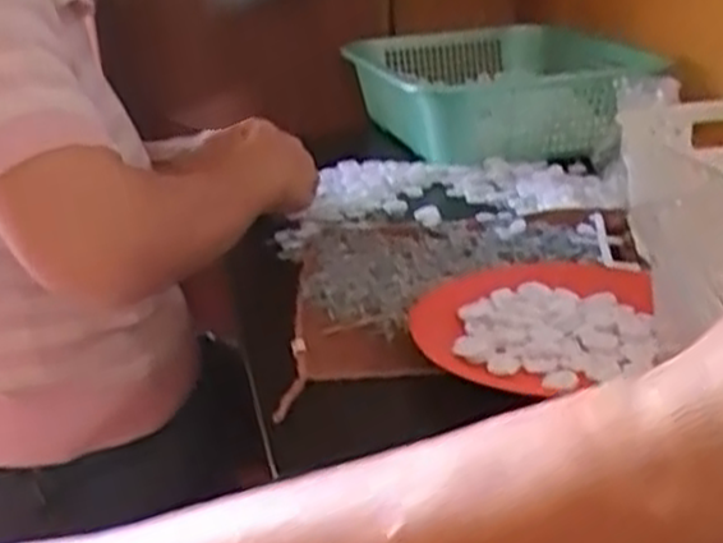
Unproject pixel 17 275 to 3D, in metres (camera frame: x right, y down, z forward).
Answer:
(-0.267, 0.003, 0.762)

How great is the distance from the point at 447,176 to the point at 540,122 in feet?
0.412

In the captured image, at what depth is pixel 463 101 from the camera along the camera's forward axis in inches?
43.37

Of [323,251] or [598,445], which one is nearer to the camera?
[598,445]

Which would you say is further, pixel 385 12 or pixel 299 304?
pixel 385 12

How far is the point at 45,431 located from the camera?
35.76 inches

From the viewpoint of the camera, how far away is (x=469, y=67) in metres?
1.472

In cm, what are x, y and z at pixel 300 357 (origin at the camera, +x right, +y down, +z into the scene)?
(-4.2, 5.9, 68.5)

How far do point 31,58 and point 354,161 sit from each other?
573 millimetres

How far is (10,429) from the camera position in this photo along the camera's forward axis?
0.883m

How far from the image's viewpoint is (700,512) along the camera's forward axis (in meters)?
0.196

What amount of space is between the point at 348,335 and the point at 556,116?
1.650 feet

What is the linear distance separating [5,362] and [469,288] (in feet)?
1.248

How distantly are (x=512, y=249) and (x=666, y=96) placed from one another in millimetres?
200

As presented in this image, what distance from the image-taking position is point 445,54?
145.9 cm

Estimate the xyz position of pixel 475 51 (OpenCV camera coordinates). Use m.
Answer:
(0.166, -0.320, 1.468)

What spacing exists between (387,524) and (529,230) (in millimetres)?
679

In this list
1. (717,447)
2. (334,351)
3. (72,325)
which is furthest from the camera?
(72,325)

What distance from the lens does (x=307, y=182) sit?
918 mm

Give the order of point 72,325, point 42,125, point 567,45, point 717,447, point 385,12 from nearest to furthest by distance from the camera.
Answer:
point 717,447 < point 42,125 < point 72,325 < point 567,45 < point 385,12

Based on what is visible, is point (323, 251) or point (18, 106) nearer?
point (18, 106)

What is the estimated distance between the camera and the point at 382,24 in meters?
1.552

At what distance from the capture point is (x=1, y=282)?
2.527ft
